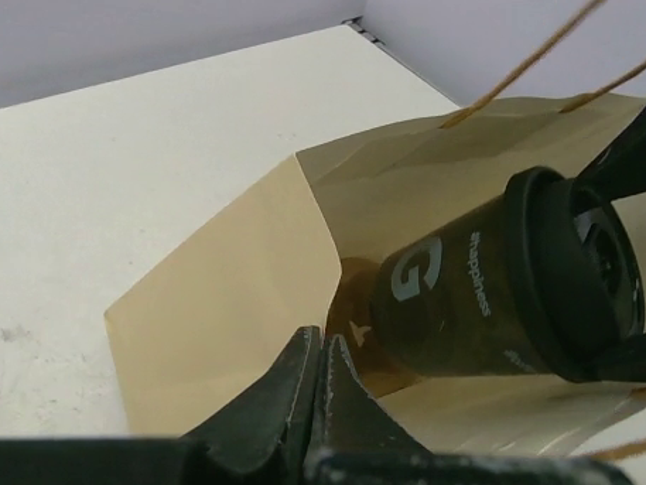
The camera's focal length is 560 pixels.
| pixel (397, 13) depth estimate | 0.88 m |
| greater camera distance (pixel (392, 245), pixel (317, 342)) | pixel (392, 245) |
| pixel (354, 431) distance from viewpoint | 0.08 m |
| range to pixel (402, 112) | 0.74 m |
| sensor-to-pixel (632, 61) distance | 0.66 m |
